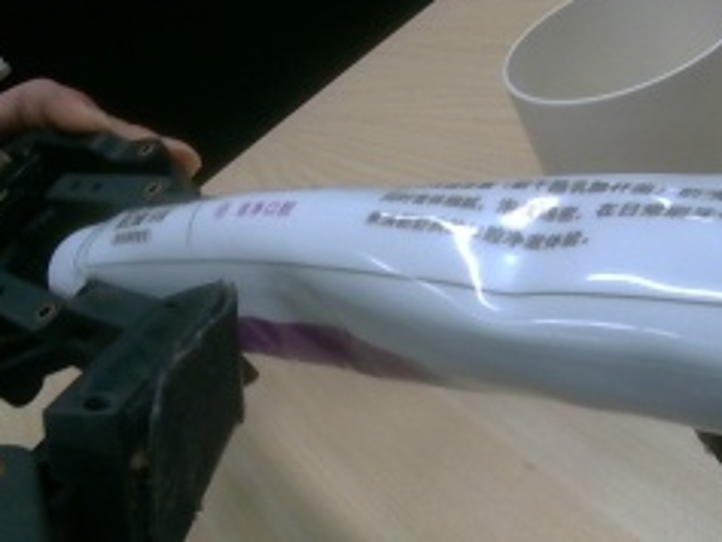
* **the point at (62, 458) z-depth:** 64 millimeters
* **the point at (565, 223) z-depth:** 74 millimeters
* **the point at (278, 315) z-depth:** 116 millimeters
* **the point at (153, 436) z-depth:** 67 millimeters
* **the point at (559, 41) z-depth:** 231 millimeters
* **the point at (284, 126) z-depth:** 544 millimeters
